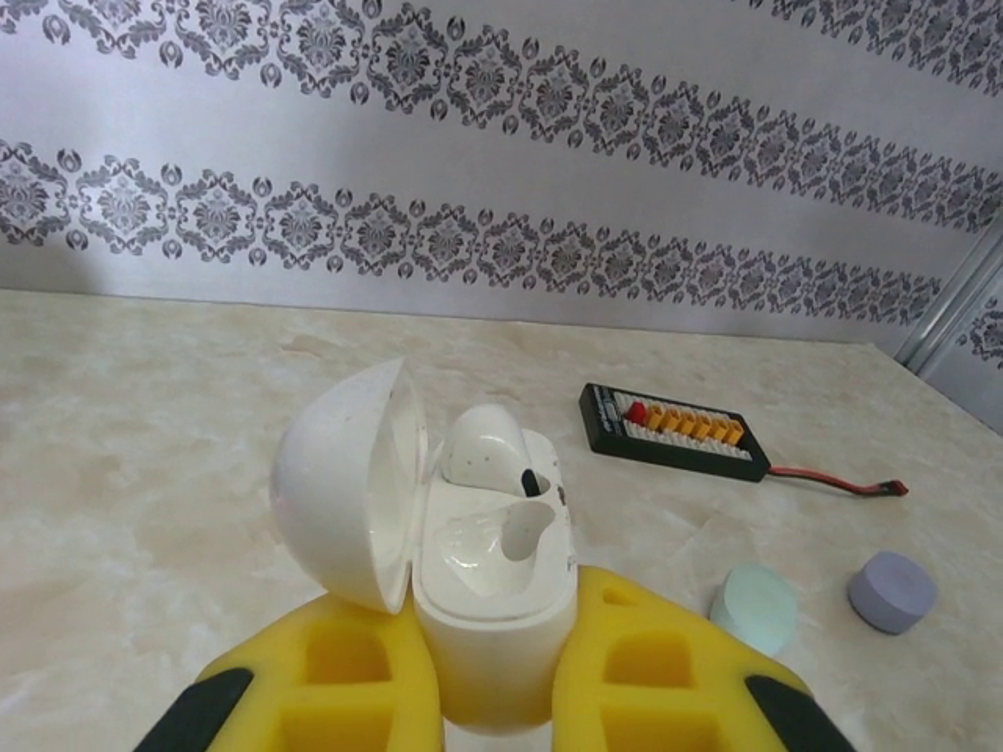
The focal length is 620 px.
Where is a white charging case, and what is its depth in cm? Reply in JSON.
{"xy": [370, 516], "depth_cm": 6.6}
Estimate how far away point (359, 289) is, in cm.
52.6
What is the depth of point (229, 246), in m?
0.468
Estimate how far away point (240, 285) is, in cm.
49.0
